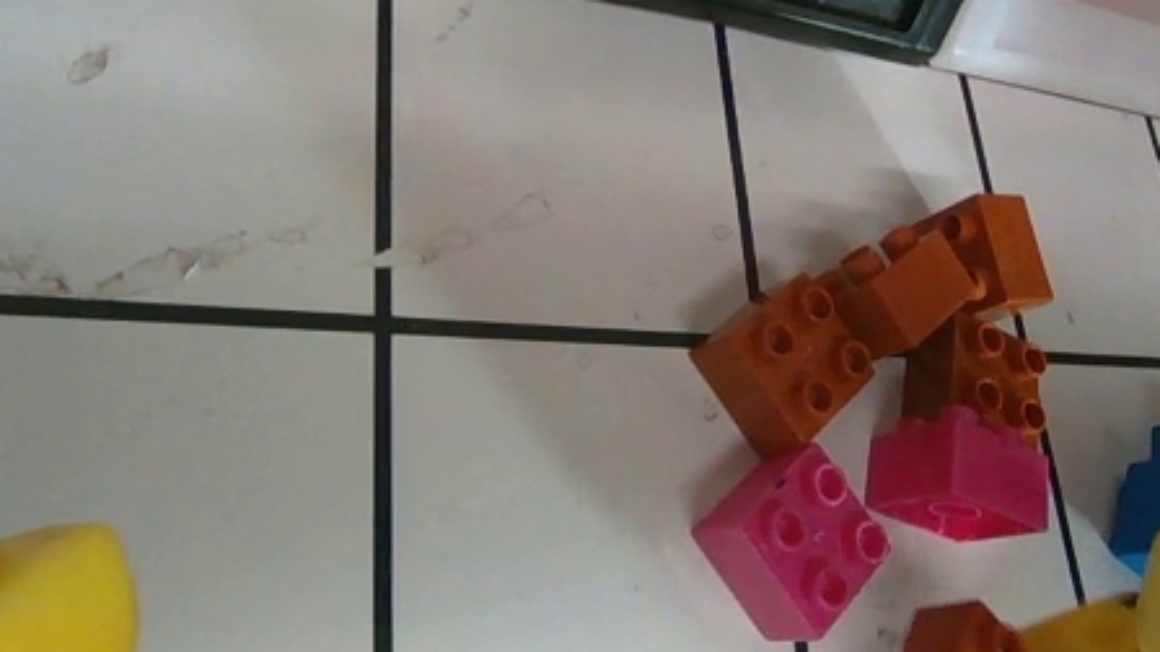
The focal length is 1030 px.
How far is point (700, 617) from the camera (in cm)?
23.1
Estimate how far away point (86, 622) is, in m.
0.087
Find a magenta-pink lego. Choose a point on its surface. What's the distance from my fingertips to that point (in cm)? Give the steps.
Where the fingertips would meet: at (634, 575), depth ≈ 9.4 cm
Magenta-pink lego: at (793, 544), depth ≈ 22.2 cm
Forward = object depth − fingertip depth = 22.2 − 9.4 = 12.8 cm
Right of the fingertips ≈ 3.7 cm
Down from the fingertips ≈ 4.0 cm
Distance = √(forward² + right² + down²) = √(12.8² + 3.7² + 4.0²) = 13.9 cm
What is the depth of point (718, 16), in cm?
26.7
